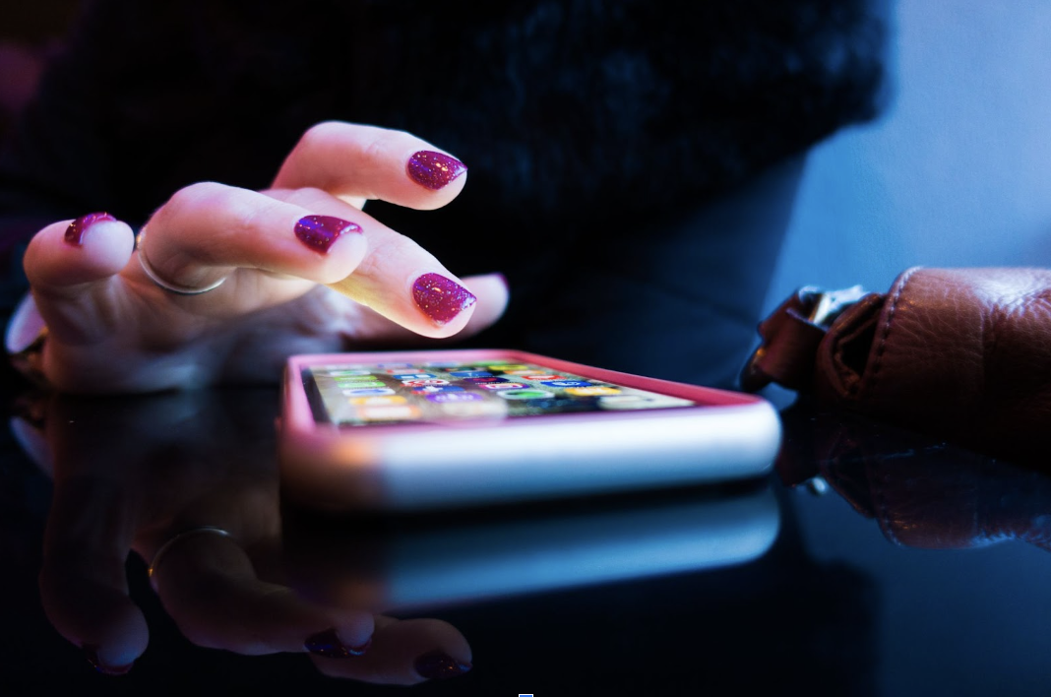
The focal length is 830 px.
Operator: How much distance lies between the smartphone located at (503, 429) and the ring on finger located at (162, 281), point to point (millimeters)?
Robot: 120 mm
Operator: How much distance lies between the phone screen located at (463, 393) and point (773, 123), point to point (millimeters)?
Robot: 176 mm
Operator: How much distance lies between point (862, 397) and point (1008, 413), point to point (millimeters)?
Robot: 27 mm
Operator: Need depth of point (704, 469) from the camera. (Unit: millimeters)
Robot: 121 mm
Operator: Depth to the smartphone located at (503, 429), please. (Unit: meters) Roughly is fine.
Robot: 0.11 m
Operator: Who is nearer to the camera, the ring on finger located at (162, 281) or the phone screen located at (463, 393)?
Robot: the phone screen
